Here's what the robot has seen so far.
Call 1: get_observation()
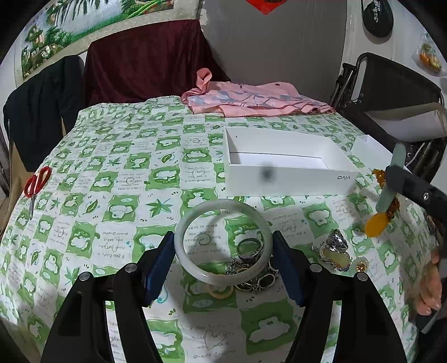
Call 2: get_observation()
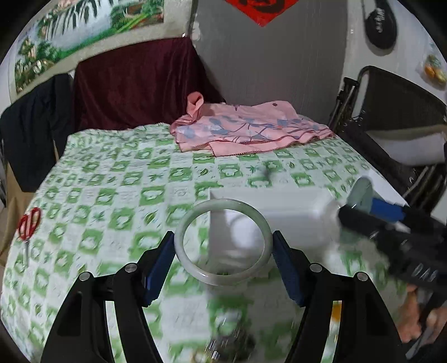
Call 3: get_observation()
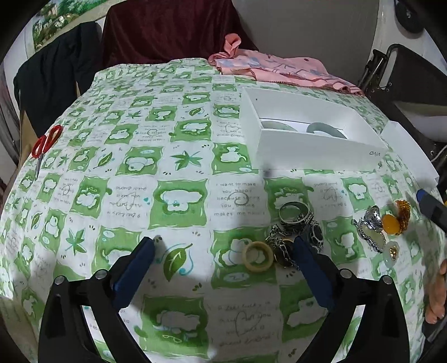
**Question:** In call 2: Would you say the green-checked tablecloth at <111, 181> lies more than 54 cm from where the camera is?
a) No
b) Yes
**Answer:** a

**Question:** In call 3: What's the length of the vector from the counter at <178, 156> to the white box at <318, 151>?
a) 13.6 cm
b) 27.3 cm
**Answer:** a

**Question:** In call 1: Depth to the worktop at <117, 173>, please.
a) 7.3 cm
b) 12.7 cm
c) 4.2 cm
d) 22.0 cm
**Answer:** d

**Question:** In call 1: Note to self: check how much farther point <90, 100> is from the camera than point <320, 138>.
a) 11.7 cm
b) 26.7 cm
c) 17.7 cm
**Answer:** c

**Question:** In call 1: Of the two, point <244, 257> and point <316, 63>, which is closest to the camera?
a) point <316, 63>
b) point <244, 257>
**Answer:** b

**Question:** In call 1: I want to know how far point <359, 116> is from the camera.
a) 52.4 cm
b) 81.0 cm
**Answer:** a

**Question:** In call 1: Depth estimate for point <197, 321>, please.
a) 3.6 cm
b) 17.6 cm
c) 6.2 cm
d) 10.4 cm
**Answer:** d

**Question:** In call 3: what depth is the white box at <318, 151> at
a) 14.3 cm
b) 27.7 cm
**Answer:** a

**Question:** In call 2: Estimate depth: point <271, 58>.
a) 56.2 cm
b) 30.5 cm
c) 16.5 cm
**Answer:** a

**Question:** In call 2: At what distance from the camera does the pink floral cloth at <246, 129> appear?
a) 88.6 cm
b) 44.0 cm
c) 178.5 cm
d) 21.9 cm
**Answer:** b

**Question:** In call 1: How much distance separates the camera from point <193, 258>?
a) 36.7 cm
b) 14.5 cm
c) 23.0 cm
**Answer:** b

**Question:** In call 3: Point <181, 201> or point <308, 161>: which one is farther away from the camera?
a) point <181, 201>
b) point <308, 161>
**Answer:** b

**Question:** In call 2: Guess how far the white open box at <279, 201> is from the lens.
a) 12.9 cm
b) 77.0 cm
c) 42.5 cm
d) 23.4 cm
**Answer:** d

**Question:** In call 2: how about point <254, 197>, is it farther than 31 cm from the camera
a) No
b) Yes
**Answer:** a

